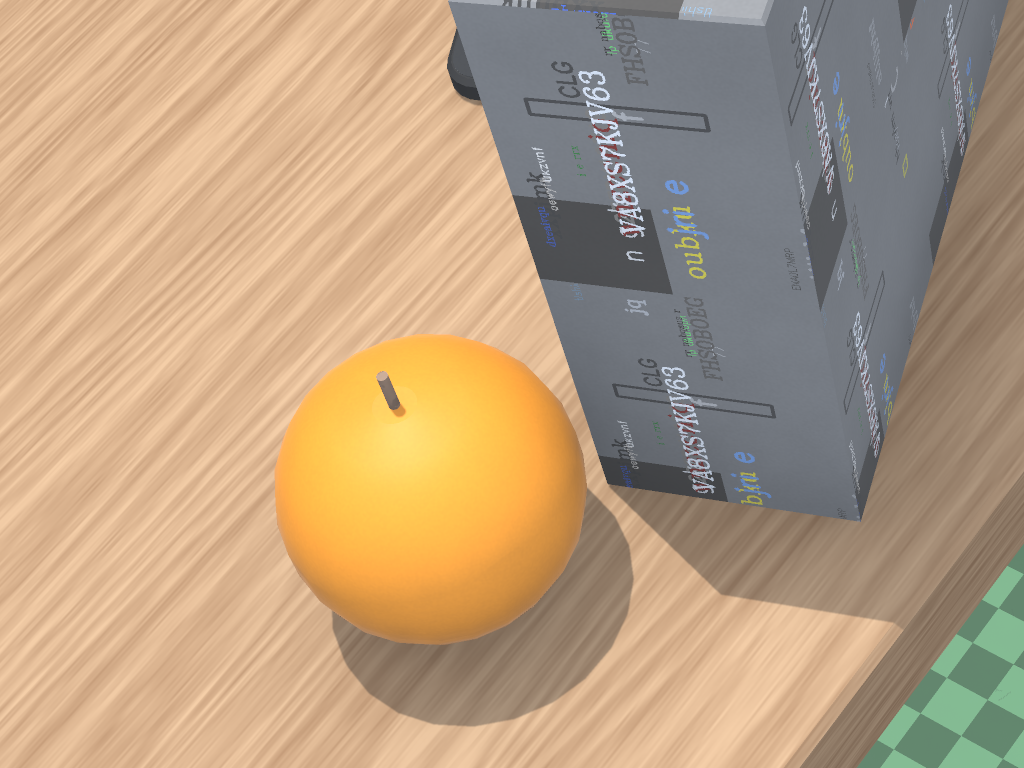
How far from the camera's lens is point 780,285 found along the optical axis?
0.487 metres

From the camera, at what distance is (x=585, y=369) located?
534 mm

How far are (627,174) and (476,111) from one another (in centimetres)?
18.4

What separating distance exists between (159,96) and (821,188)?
0.853ft

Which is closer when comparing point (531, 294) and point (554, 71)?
point (554, 71)

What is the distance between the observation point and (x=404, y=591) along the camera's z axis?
515 mm

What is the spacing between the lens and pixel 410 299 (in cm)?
61.8

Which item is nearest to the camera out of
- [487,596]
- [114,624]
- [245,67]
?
[487,596]

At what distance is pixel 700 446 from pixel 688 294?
2.18 inches

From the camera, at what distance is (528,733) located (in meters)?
0.536

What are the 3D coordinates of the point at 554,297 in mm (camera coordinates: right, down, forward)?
(9, -18, 515)

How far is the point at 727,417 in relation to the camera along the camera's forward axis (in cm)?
53.2

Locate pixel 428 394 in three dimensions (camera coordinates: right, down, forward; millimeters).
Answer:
(-17, 2, 518)

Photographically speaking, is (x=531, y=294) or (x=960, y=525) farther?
(x=531, y=294)

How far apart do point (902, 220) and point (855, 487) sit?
6.1cm

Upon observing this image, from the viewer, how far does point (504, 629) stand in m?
0.553

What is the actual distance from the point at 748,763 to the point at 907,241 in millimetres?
124

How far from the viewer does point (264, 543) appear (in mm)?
582

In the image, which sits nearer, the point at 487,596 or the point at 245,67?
the point at 487,596

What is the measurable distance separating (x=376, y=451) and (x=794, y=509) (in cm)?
10.1

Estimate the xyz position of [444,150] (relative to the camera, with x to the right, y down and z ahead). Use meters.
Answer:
(-0.018, -0.061, 0.646)

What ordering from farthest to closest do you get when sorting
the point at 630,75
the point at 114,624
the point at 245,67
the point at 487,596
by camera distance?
the point at 245,67 > the point at 114,624 > the point at 487,596 > the point at 630,75

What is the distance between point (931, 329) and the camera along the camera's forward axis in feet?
1.894
